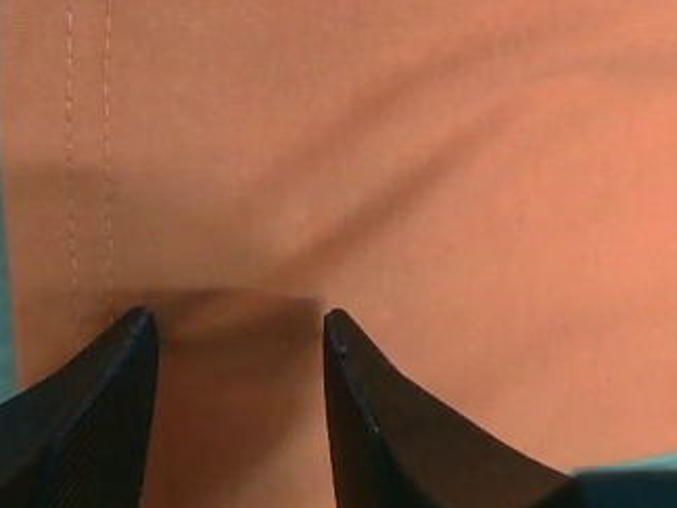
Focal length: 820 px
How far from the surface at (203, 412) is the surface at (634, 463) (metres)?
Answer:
0.100 metres.
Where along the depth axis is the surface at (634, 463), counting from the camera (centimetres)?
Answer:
19.3 centimetres.
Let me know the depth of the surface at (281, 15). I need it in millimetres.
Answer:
143 millimetres.
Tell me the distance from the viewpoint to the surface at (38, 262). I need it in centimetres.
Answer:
14.0 centimetres.
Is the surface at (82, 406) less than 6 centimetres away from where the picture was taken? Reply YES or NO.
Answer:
NO.
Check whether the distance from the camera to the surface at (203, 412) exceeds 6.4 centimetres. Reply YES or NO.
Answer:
YES.
